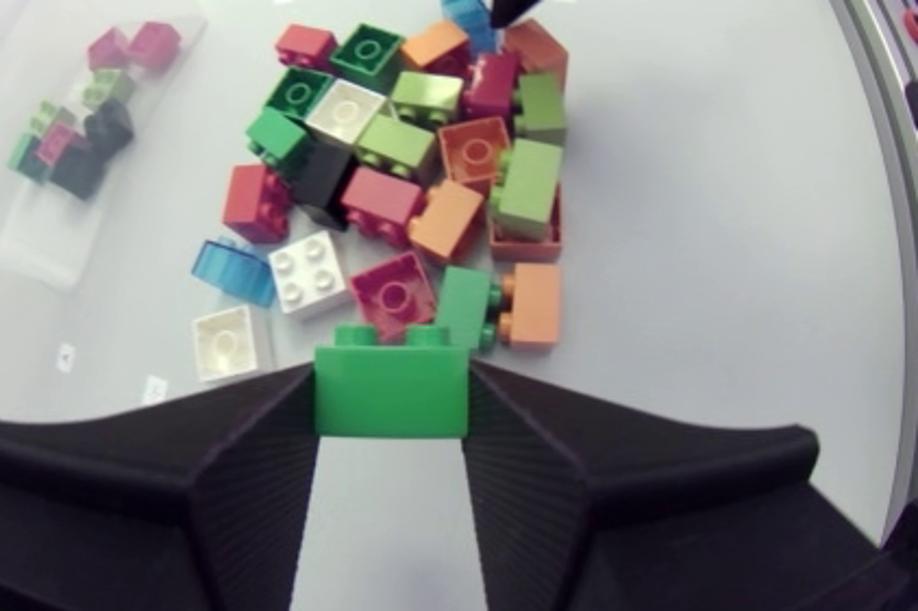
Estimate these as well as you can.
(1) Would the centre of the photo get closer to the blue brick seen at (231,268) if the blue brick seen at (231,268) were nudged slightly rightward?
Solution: yes
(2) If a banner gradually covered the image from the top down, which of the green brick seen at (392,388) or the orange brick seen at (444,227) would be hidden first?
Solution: the orange brick
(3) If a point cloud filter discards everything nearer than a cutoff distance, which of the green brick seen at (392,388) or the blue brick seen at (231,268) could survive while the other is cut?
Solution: the blue brick
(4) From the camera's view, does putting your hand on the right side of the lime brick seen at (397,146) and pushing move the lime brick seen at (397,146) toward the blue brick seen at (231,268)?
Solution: yes
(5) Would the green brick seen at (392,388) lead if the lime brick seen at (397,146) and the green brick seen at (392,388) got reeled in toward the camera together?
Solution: yes
